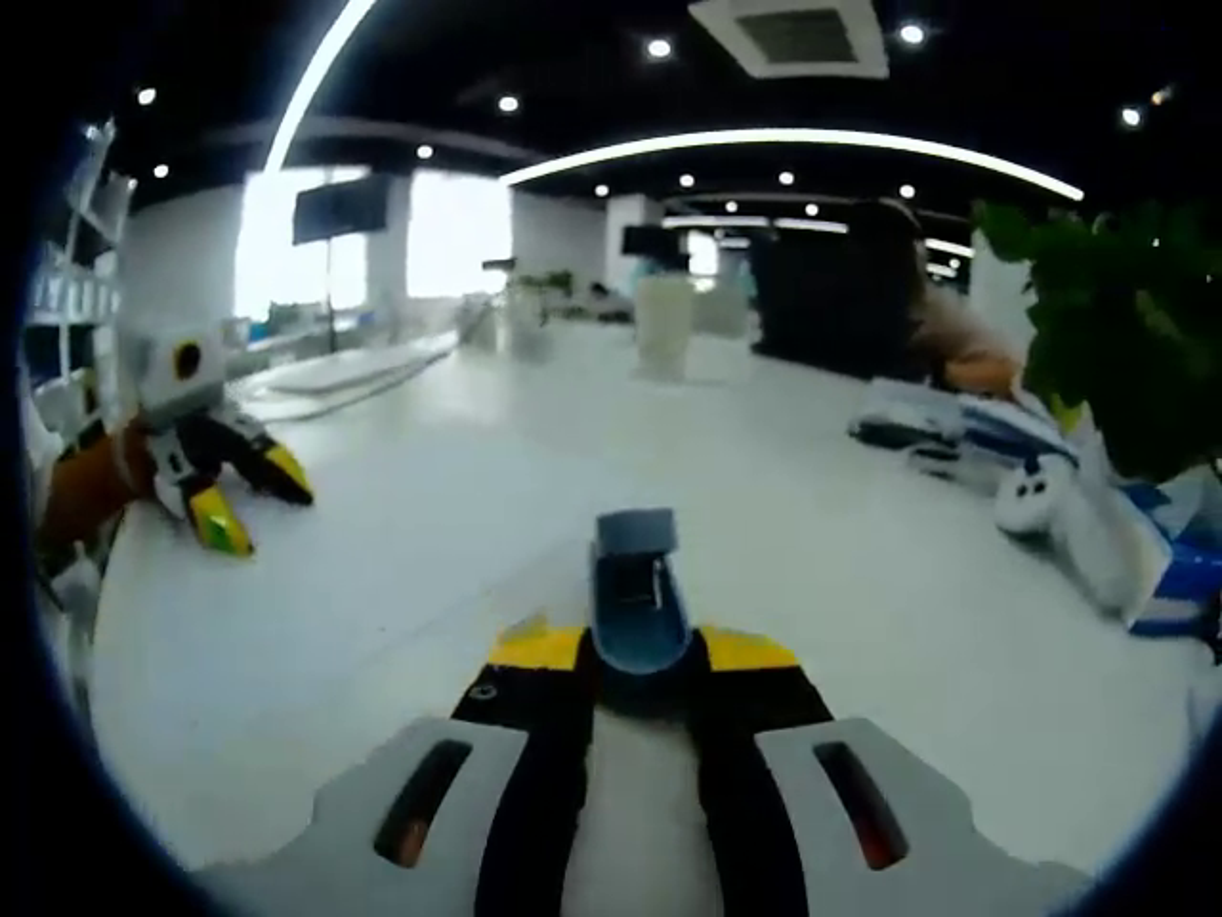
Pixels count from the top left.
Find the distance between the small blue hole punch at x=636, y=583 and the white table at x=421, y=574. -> 9.8 centimetres
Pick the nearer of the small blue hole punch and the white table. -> the small blue hole punch
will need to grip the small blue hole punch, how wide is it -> 2.5 centimetres
